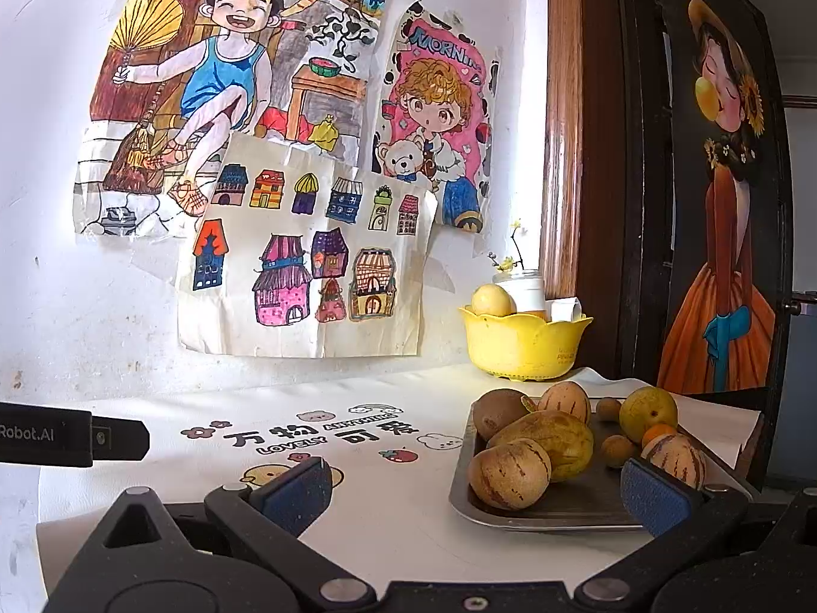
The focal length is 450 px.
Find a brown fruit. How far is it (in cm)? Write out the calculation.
Pixel: (509, 477)
Edges: (471, 488), (551, 465)
Span in the image = √((551 - 471)² + (488 - 465)²) = 83 px
Real span ≈ 4.9 cm
Distance from the camera = focal length · real span / span in the image = 450 · 4.9 / 83 = 26.6 cm
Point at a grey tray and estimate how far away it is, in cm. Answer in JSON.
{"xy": [585, 501], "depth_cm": 28.1}
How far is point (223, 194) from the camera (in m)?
0.427
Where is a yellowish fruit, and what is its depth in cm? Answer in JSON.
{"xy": [649, 406], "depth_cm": 36.7}
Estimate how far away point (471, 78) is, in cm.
69.9
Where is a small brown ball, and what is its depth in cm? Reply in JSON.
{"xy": [606, 412], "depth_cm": 46.1}
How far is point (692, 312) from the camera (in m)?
1.025
